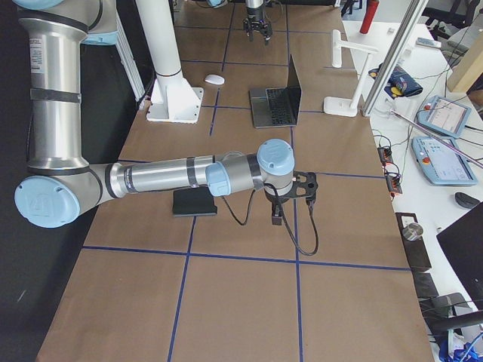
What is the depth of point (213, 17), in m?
2.05
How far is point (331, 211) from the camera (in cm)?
112.5
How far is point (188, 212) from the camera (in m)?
1.11
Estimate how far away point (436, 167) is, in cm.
134.1
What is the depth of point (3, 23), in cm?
69.9
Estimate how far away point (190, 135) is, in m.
1.36
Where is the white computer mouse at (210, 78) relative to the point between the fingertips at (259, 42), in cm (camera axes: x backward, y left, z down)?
-24.6, 26.5, 8.9
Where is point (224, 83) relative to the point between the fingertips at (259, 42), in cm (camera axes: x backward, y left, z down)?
-23.2, 18.2, 12.0
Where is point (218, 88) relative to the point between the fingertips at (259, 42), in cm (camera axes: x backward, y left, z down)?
-21.3, 21.5, 15.6
